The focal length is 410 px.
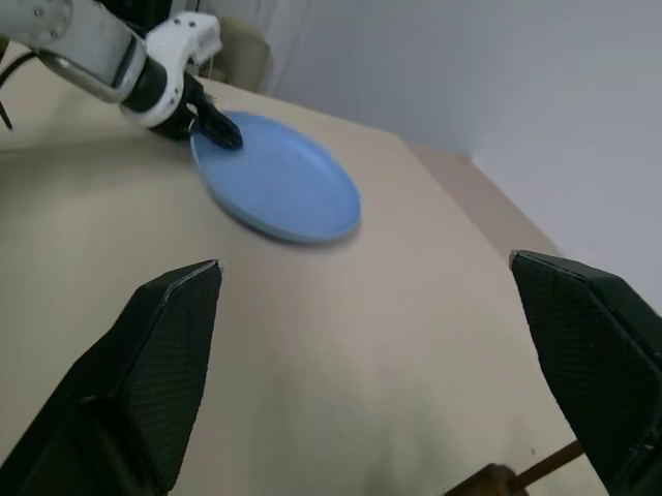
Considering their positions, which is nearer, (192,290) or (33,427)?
(33,427)

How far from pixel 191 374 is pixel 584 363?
0.074 metres

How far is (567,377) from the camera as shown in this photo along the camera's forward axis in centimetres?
7.9

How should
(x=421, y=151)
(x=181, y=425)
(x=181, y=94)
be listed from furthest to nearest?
(x=421, y=151) → (x=181, y=94) → (x=181, y=425)

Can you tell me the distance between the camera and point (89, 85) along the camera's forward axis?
29.6 centimetres

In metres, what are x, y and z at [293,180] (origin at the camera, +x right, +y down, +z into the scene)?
(-0.036, -0.075, 0.458)

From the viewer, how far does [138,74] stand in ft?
1.044

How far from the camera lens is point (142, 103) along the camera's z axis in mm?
338

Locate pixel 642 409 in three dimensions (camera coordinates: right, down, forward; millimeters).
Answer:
(47, 24, 60)

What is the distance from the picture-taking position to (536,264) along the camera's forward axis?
0.091 metres

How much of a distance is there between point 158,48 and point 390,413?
351 mm

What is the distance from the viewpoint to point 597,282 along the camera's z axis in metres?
0.073

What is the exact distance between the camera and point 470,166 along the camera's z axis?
31.83 inches

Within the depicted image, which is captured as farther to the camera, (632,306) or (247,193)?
(247,193)

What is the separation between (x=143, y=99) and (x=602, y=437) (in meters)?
0.366

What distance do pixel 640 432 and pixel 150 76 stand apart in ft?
1.209

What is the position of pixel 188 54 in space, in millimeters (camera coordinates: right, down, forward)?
(-124, -175, 366)

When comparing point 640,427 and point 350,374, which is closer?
point 640,427

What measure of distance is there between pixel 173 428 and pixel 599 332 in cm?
7.6

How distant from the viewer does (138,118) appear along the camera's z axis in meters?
0.351

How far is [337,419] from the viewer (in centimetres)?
26.2

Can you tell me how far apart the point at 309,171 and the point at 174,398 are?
0.429 m

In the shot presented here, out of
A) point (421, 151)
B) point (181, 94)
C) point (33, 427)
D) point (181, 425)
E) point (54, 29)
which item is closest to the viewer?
point (33, 427)
